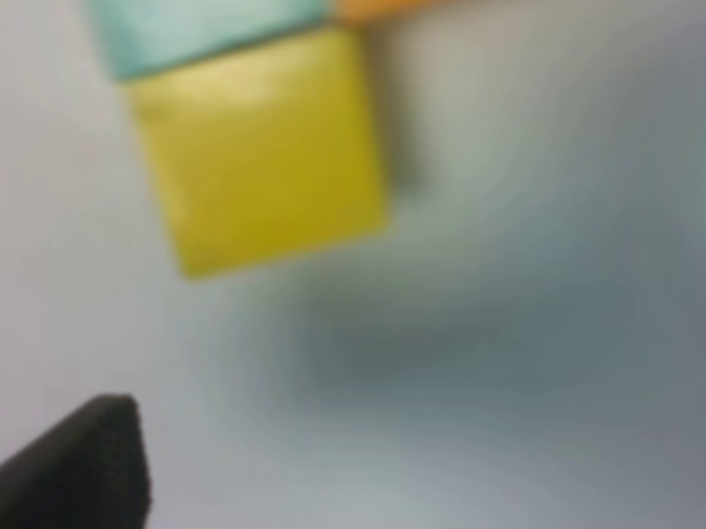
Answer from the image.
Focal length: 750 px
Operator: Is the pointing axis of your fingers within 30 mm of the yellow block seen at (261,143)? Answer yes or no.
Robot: No
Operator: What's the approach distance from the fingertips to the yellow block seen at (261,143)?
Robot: 2.9 cm ahead.
